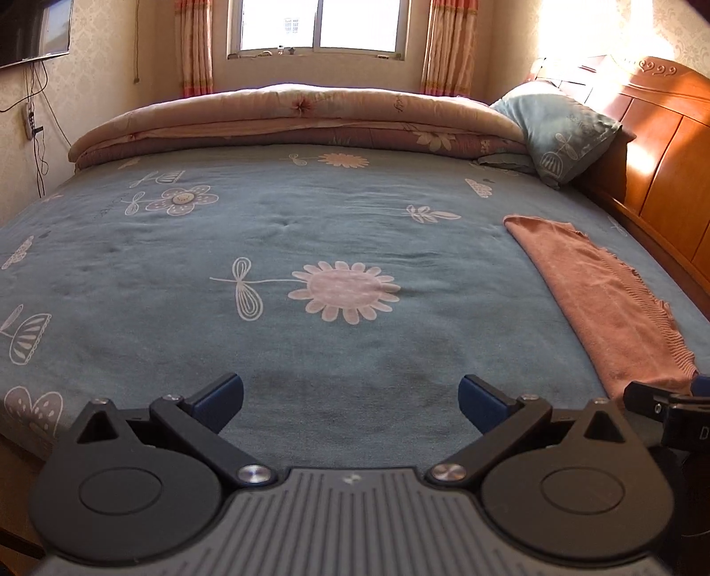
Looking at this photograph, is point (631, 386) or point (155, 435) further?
point (631, 386)

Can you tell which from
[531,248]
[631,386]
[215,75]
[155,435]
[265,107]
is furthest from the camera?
[215,75]

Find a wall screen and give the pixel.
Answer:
[35,31]

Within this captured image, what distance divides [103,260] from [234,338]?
13.32 inches

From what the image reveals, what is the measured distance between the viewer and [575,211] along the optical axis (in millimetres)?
804

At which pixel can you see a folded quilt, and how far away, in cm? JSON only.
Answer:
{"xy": [289, 120], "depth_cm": 99.3}

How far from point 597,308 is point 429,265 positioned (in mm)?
289

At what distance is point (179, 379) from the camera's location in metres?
0.30

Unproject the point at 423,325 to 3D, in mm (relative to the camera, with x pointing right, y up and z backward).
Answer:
(85, -32, -390)

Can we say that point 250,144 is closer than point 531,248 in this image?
No

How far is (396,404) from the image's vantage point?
0.30 m

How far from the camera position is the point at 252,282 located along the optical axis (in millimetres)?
431

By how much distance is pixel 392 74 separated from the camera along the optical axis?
2.14 m

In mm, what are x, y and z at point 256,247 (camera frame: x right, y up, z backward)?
(-150, 80, -500)

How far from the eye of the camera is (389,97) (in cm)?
97.4

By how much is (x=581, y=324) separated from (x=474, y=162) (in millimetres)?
885

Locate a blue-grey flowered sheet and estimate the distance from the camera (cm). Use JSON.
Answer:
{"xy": [310, 230], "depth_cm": 55.8}

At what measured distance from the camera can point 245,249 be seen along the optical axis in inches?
19.43

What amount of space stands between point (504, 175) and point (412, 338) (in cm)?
87.8

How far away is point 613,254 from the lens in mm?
616
